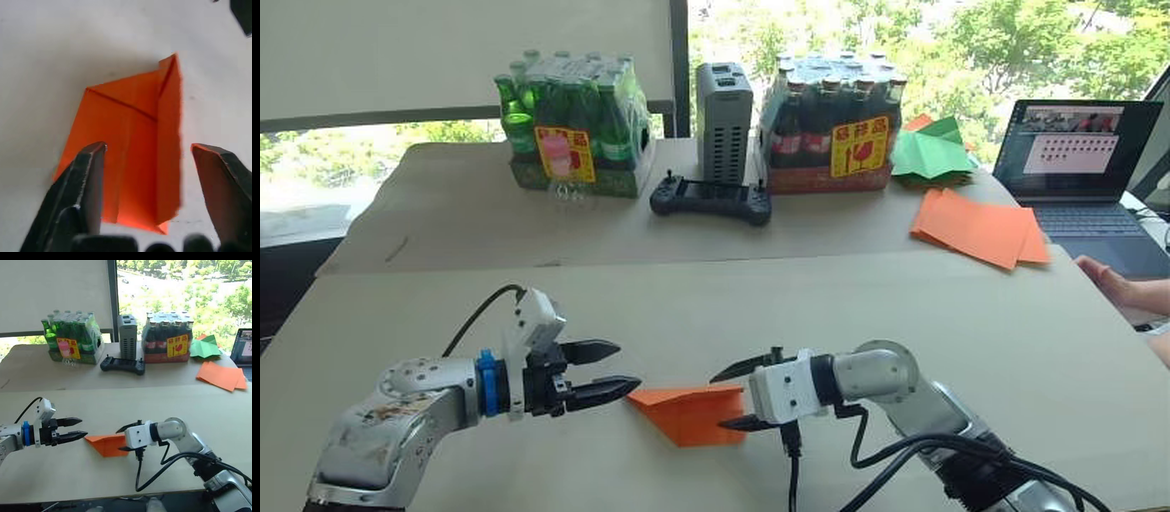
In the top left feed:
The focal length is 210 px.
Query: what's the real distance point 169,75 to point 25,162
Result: About 111 mm, straight-line.
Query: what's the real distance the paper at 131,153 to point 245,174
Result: About 68 mm, straight-line.
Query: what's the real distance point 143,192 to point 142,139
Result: About 34 mm, straight-line.
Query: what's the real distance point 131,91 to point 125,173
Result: About 62 mm, straight-line.
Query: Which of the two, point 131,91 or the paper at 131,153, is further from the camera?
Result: point 131,91
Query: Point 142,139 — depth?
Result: About 133 mm from the camera.
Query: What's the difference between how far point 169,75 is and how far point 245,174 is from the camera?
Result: The gap is 86 mm.
